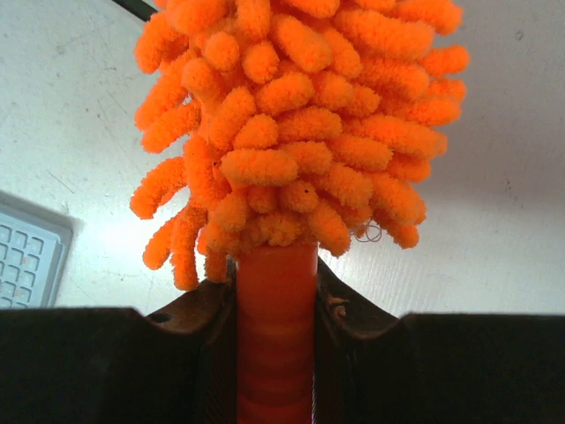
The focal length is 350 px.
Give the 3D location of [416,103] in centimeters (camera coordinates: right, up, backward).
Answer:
(3.3, 2.7, -8.5)

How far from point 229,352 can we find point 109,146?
0.623 feet

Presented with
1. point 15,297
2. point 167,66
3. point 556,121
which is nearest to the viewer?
point 167,66

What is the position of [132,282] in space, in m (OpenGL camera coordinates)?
(-0.108, -0.048, -0.252)

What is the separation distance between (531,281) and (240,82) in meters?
0.26

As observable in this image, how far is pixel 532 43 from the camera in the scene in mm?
207

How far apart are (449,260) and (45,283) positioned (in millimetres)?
282

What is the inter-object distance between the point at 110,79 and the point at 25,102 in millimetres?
59

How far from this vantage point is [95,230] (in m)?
0.24

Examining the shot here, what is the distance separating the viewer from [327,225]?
84 mm

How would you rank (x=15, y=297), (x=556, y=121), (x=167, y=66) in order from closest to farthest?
1. (x=167, y=66)
2. (x=556, y=121)
3. (x=15, y=297)

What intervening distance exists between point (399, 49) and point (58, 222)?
0.25 meters

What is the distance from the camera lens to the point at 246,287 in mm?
95

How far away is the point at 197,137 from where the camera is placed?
83 millimetres

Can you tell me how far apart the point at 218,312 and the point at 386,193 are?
1.98 inches

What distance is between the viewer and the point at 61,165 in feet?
0.76

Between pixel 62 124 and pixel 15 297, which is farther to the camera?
pixel 15 297

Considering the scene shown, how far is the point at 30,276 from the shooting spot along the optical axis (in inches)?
9.41

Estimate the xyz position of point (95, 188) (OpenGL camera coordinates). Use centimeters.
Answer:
(-12.5, 1.8, -23.5)

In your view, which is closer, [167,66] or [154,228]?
[167,66]

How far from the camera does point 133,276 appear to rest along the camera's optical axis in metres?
0.25

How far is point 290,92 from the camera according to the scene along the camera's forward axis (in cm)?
7.3
